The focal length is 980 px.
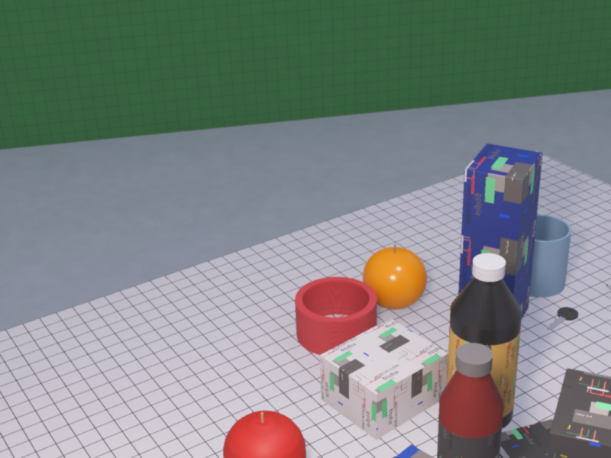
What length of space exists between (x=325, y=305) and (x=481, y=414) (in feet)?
1.217

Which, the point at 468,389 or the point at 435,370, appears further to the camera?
the point at 435,370

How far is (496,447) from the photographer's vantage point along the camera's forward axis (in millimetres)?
833

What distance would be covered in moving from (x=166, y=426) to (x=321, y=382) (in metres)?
0.164

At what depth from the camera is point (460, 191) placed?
4.691 feet

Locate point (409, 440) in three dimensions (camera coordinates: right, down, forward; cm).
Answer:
(10.3, 20.9, 96.3)

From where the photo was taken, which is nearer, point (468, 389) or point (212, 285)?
point (468, 389)

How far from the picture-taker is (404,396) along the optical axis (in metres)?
0.968

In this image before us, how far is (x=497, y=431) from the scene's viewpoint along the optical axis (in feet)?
2.705

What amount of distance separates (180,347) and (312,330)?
0.511 ft

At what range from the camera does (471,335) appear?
918 mm

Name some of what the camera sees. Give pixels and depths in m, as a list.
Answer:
- bottle (470,408): 0.808 m
- box (383,377): 0.959 m
- key (564,316): 1.137 m

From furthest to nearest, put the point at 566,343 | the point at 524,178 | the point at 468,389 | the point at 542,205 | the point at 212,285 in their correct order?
the point at 542,205 → the point at 212,285 → the point at 566,343 → the point at 524,178 → the point at 468,389

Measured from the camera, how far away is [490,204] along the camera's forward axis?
103.6 cm

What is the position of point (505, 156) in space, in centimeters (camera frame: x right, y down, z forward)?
(21.7, -7.9, 105.6)

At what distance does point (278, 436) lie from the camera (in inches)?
34.48

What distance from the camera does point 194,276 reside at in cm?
124.7

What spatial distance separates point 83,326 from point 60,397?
133mm
